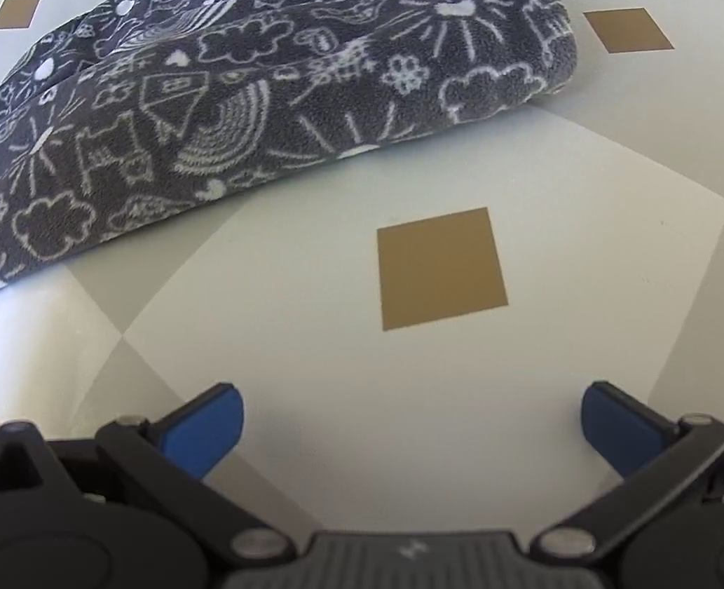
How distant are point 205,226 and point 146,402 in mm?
76

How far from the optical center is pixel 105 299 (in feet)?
0.67

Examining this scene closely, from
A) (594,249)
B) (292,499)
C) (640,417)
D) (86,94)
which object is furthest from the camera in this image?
(86,94)

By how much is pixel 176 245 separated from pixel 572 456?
16.9 centimetres

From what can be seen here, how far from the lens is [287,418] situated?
16.6cm

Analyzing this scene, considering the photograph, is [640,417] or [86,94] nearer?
[640,417]

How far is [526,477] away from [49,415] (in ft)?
0.61

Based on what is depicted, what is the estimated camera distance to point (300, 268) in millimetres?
192

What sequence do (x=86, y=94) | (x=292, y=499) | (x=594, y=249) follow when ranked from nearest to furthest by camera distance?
(x=292, y=499), (x=594, y=249), (x=86, y=94)

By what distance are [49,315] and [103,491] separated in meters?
0.15

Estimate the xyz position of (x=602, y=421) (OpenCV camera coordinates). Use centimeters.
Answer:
(6.2, 3.4, 12.4)

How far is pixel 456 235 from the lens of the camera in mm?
188

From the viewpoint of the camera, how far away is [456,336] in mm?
169

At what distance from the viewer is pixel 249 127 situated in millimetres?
184

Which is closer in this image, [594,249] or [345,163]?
[594,249]

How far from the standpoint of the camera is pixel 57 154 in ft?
0.63

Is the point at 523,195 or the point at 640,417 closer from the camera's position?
the point at 640,417

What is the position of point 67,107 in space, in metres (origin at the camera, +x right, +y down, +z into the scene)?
(-0.139, -0.084, 0.204)

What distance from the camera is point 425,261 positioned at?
18.5 centimetres

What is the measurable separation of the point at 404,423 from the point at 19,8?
51.8 centimetres

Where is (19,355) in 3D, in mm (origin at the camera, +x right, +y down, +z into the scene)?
(-161, 30, 205)

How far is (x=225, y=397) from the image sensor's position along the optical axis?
132 millimetres

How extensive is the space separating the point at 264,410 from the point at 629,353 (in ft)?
0.40
